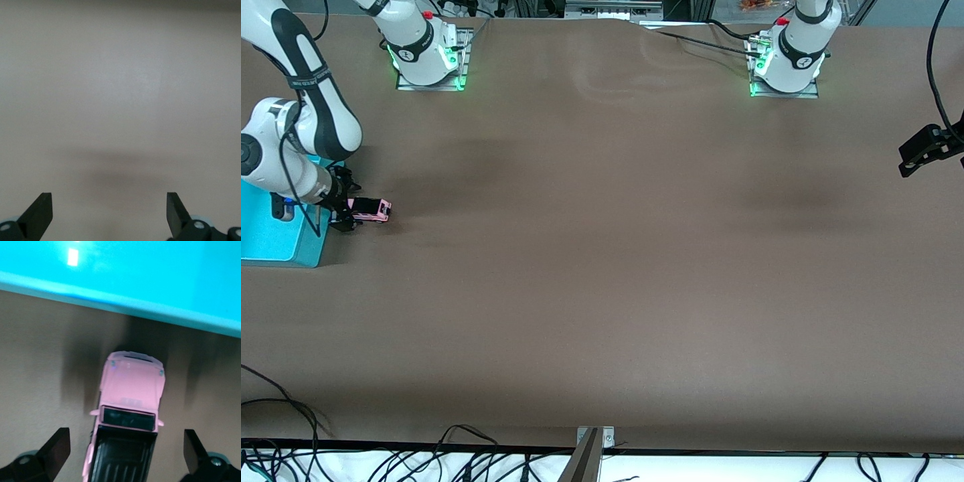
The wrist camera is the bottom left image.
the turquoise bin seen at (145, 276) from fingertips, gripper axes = 15 mm to the right, 136 mm up, 29 mm forward
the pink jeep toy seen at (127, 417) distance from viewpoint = 142 mm
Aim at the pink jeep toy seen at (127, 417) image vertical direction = up
